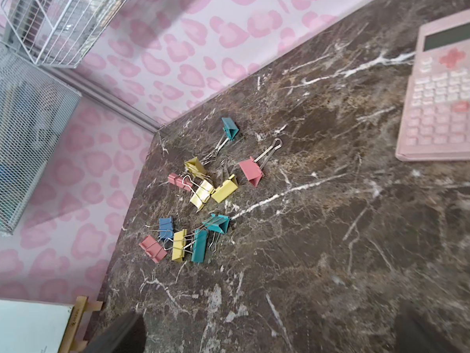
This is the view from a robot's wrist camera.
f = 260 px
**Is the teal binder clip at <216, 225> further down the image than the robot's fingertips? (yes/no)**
No

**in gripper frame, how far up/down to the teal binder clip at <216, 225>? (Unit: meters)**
down 0.173

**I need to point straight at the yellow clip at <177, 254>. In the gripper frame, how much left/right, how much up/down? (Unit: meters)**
left 0.160 and down 0.243

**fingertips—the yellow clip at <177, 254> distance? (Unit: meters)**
0.420

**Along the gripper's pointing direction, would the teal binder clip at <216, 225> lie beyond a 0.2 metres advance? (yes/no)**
Yes

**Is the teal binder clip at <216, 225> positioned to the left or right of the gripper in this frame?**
left

